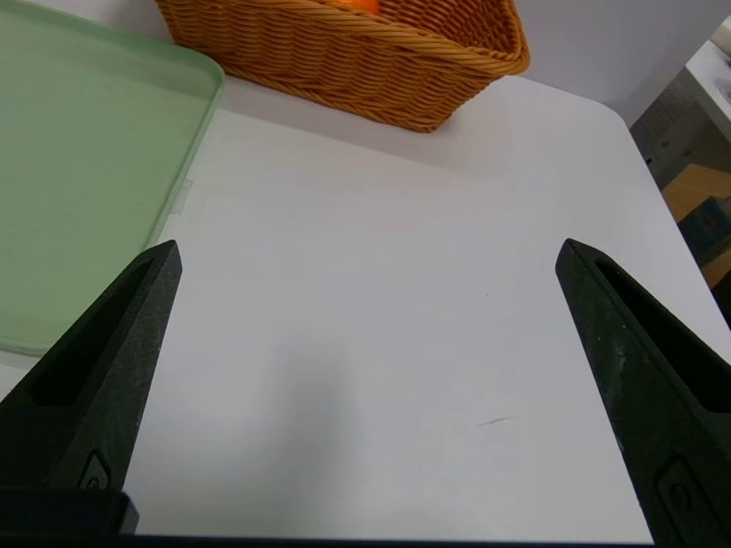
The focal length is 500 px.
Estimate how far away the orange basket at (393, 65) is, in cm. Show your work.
Actual span ~ 22.8 cm
Edge pixels: (221, 66), (527, 66)
Span in pixels = 527 - 221 = 306 px
Distance = focal length * actual span / span in pixels = 500 * 22.8 / 306 = 37.3 cm
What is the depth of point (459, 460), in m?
0.244
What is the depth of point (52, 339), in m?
0.228
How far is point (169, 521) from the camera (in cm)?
19.6
